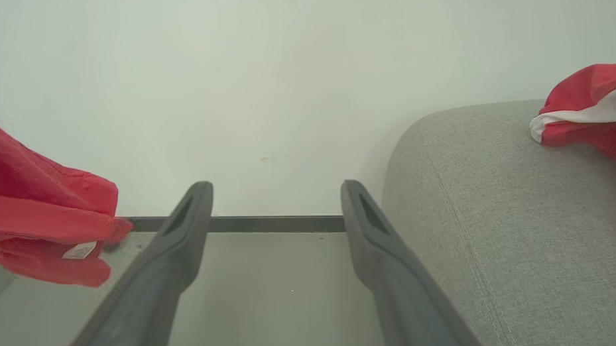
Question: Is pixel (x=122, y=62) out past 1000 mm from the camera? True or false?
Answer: false

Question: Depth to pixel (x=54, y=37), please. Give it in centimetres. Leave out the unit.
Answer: 57.3

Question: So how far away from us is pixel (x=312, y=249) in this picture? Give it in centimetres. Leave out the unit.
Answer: 75.3

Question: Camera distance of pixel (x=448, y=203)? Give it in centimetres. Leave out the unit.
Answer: 35.8

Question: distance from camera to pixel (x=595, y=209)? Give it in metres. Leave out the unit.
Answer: 0.286

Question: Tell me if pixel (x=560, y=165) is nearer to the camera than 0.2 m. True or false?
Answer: false

